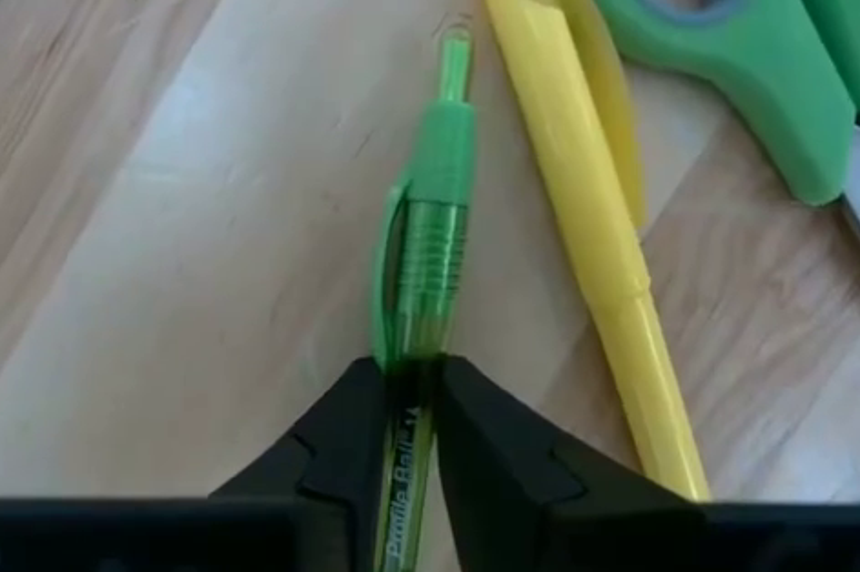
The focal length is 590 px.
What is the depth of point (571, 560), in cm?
5.4
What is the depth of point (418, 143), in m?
0.091
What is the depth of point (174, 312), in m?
0.094
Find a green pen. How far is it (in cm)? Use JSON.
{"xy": [421, 272], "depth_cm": 9.0}
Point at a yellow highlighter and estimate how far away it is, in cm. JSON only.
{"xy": [583, 226], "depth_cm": 8.5}
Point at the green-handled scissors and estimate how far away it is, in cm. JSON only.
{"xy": [791, 62], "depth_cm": 8.4}
